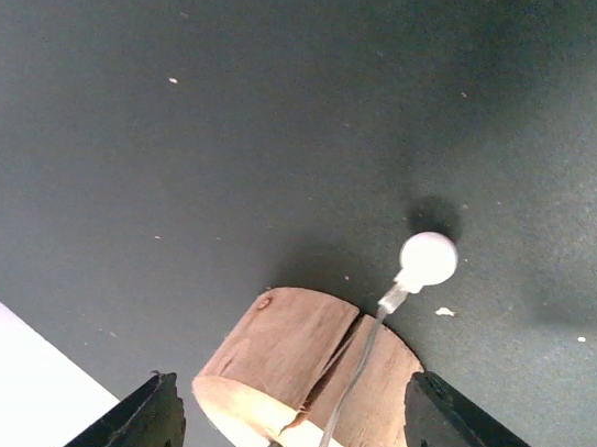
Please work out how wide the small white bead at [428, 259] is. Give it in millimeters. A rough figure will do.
19 millimeters.
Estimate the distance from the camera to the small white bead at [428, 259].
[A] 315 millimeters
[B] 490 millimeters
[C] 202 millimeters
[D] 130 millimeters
[D] 130 millimeters
